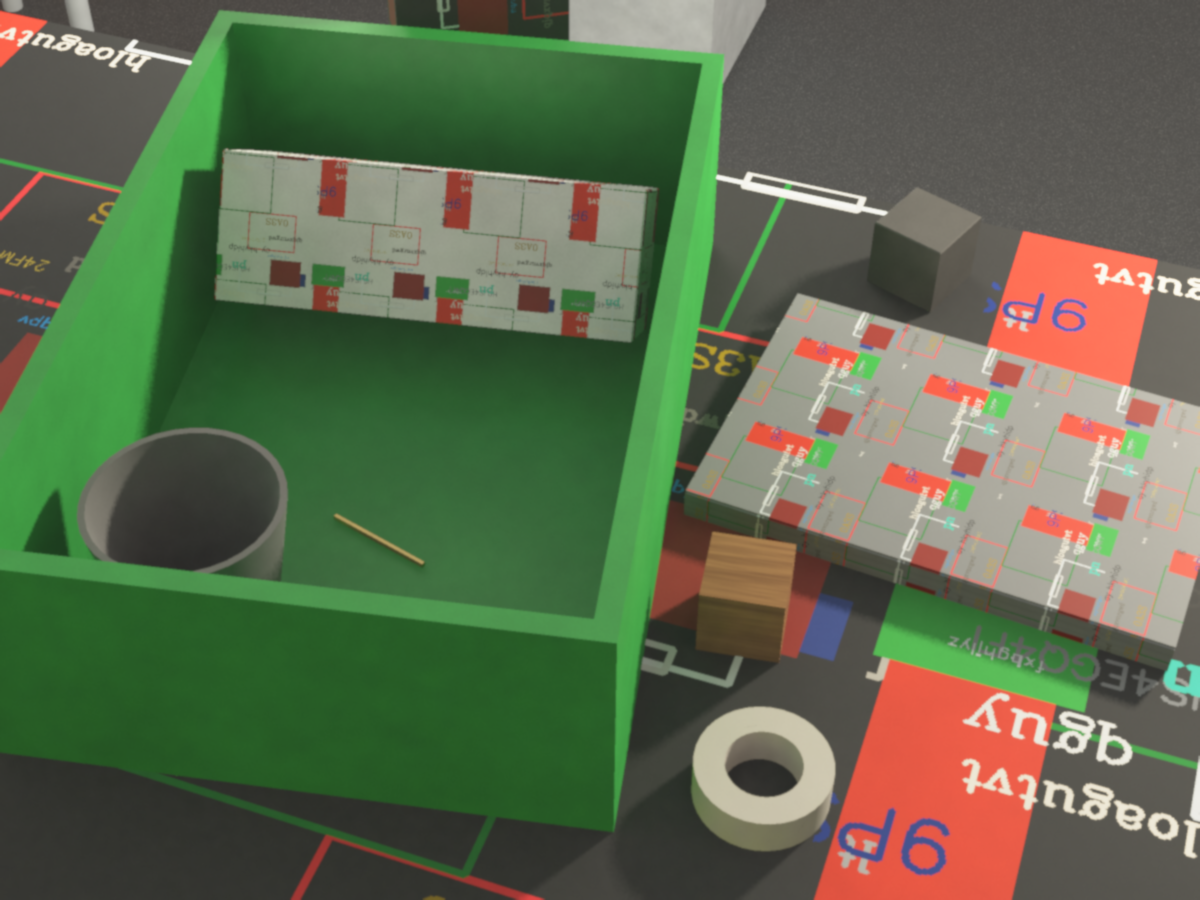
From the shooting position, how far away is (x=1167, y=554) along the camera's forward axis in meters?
0.832

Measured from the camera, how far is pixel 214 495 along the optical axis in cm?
81.0

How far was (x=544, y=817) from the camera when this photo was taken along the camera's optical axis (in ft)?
2.446

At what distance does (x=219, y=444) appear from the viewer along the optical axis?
793 mm

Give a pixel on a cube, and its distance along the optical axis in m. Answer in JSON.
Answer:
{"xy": [745, 597], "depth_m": 0.785}

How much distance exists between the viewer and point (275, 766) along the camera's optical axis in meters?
0.748

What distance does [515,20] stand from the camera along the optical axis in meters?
0.971

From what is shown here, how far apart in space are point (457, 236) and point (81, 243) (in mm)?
244

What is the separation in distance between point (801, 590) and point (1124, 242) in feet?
5.518

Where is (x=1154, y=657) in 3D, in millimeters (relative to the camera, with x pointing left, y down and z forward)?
(-240, 90, 802)

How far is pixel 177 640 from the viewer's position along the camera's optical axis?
0.698 m

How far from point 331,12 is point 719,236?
187.5 centimetres

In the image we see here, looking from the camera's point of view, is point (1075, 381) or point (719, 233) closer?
point (1075, 381)

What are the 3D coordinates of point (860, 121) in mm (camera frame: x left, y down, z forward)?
(-360, -454, 2564)

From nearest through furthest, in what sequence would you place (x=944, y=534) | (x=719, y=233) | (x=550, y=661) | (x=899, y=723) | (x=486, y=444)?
(x=550, y=661) → (x=899, y=723) → (x=944, y=534) → (x=486, y=444) → (x=719, y=233)

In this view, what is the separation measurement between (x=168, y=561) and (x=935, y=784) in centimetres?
34.6

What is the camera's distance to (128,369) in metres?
0.851

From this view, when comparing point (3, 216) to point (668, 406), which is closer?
point (668, 406)
